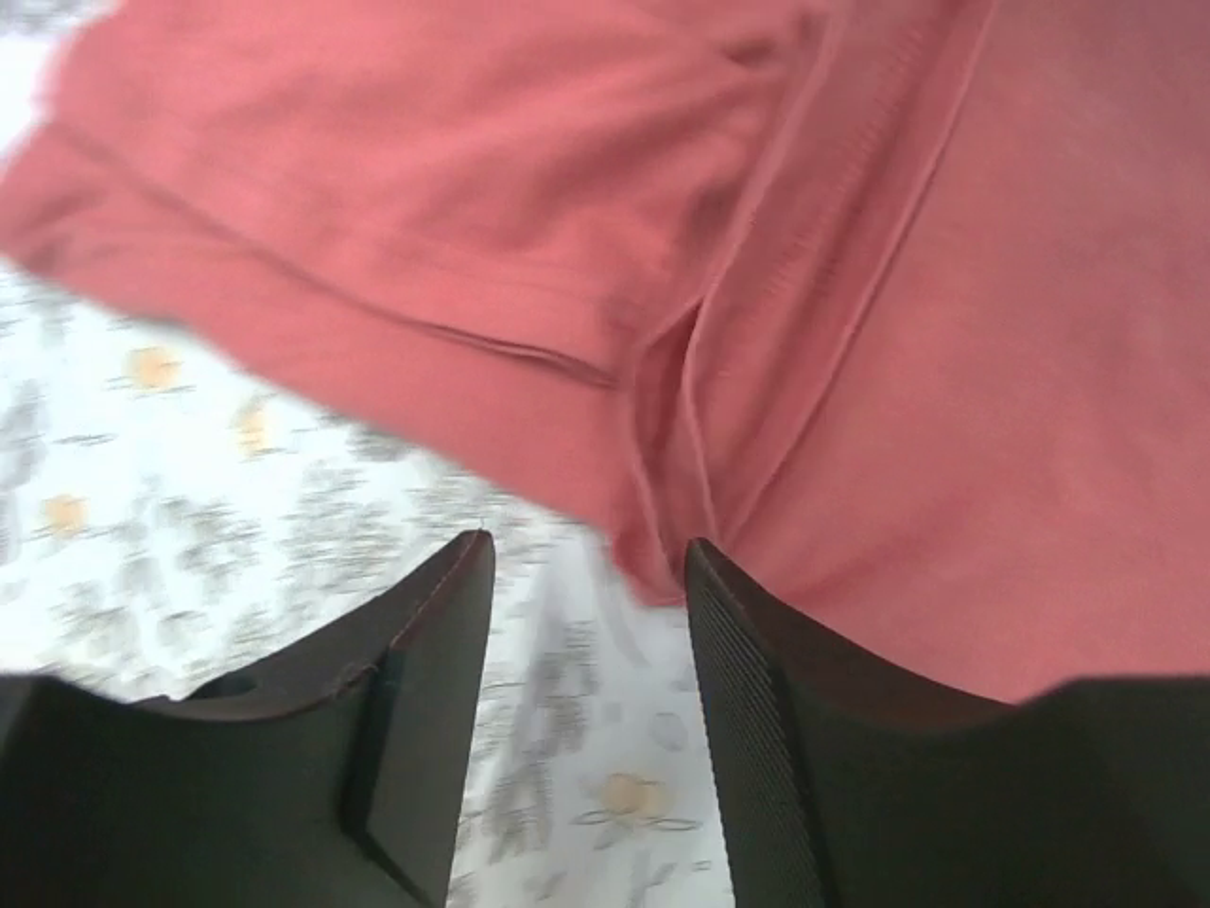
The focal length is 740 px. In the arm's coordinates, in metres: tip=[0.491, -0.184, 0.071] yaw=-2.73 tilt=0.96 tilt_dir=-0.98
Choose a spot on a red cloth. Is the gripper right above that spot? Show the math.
Red cloth: at (825, 288)
Spot straight below the gripper: (628, 540)
Offset right in the image ≈ 0.050 m
Offset up in the image ≈ 0.061 m
Image right, in the arm's axes = (cos(yaw), sin(yaw)) = (cos(-2.73), sin(-2.73)) = (-0.916, -0.400)
Image up, in the arm's axes = (-sin(yaw), cos(yaw)) = (0.400, -0.916)
Move = offset right × image right + offset up × image up = 0.050 × (-0.916, -0.400) + 0.061 × (0.400, -0.916) = (-0.021, -0.076) m
Goal = tip + move = (0.491, -0.184) + (-0.021, -0.076) = (0.470, -0.260) m
Length of the move = √((-0.021)² + (-0.076)²) = 0.079 m
Lined up (within 0.02 m)? 0.079 ≥ 0.02, so no
